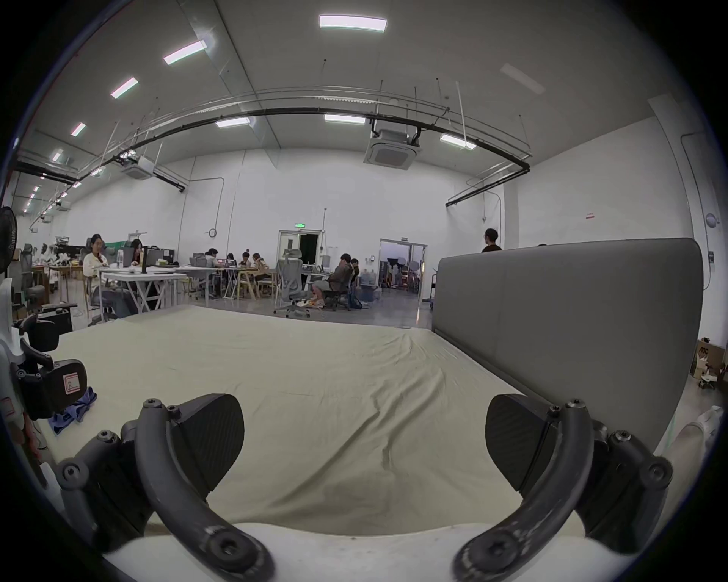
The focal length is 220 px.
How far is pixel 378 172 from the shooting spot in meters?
6.959

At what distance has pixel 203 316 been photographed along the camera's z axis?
115.0 centimetres

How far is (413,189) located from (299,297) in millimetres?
6038

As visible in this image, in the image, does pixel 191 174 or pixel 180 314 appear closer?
pixel 180 314

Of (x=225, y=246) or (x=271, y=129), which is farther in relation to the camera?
(x=225, y=246)

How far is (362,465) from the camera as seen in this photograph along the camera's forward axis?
0.315 meters

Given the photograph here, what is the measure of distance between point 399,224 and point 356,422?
7.384 metres

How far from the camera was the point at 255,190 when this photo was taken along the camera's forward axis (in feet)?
21.189

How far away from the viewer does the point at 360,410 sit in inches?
19.65

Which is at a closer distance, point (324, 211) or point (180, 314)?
point (180, 314)

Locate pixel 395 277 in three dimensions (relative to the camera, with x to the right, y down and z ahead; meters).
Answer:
(1.170, -0.490, 7.872)

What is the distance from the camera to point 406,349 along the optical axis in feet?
3.298

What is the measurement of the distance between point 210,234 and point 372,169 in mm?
6324

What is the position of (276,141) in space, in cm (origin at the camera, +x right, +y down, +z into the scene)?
(-300.2, -518.4, 587.3)

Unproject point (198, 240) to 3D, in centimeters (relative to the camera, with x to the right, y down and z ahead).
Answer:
(-610.5, -186.1, 628.9)

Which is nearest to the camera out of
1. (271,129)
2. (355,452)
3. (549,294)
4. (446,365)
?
(355,452)

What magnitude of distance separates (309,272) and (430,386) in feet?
13.431

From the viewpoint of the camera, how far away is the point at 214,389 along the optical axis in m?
0.466

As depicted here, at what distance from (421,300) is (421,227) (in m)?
2.661

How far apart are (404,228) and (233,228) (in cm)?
604.7

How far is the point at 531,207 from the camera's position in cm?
567.8

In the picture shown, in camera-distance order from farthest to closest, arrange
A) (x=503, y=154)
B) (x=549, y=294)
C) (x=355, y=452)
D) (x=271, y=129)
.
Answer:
1. (x=271, y=129)
2. (x=503, y=154)
3. (x=549, y=294)
4. (x=355, y=452)

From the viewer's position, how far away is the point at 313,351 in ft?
2.909
